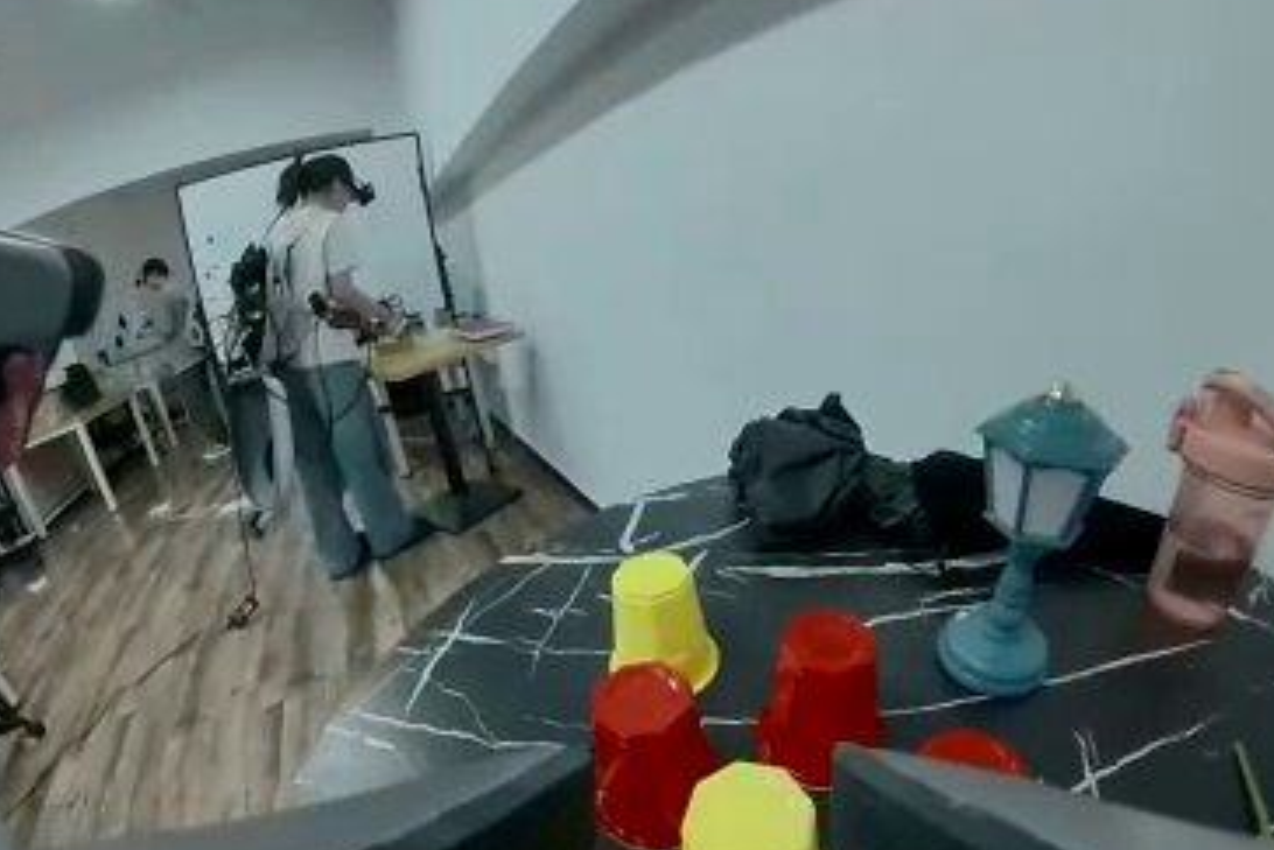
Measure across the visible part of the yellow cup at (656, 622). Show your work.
Physical size ≈ 5.7 cm
Edge pixels: (615, 621), (706, 625)
Apparent size = sqrt((706 - 615)^2 + (625 - 621)^2) = 91 px
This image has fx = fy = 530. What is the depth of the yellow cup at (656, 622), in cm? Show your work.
Distance = focal length * physical size / apparent size = 530 * 5.7 / 91 = 33.2 cm
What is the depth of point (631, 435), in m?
1.541
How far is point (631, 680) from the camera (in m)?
0.240
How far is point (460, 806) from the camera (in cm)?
7.2
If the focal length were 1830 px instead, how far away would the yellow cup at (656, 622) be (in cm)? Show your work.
Distance = focal length * physical size / apparent size = 1830 * 5.7 / 91 = 114.6 cm
